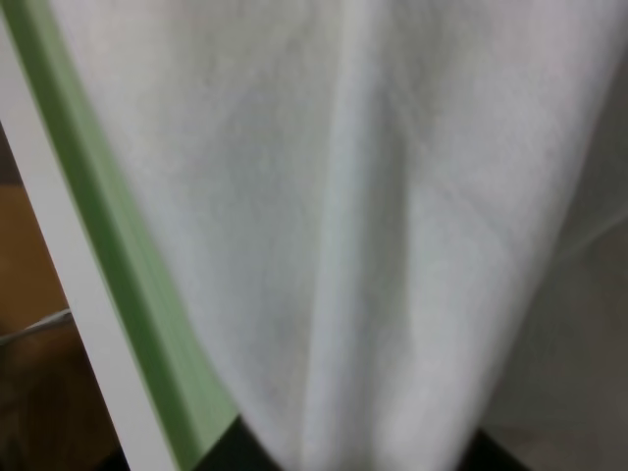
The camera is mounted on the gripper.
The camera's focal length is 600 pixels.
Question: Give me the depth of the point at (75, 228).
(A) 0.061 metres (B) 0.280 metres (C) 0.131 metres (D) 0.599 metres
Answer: B

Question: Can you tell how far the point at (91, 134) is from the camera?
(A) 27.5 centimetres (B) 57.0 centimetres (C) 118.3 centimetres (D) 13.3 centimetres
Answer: A

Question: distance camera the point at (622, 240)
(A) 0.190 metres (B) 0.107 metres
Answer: A

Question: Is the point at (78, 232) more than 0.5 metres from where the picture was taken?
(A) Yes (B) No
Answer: B

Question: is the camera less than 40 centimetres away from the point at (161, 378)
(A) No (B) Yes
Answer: B

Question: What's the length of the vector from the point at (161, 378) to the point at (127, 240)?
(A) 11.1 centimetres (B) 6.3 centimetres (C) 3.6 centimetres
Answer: B

